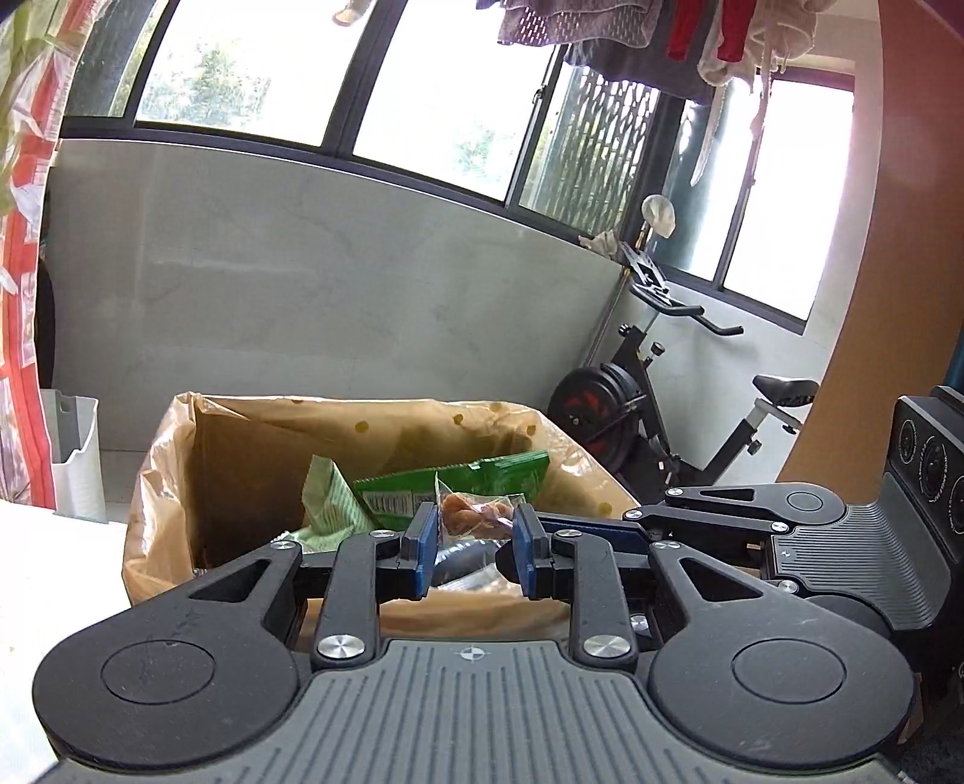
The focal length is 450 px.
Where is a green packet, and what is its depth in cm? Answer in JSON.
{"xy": [393, 496], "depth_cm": 27.3}
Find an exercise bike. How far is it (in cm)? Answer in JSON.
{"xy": [607, 406], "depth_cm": 168.6}
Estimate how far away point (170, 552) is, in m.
0.156
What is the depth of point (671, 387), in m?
1.785
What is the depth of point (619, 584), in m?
0.079
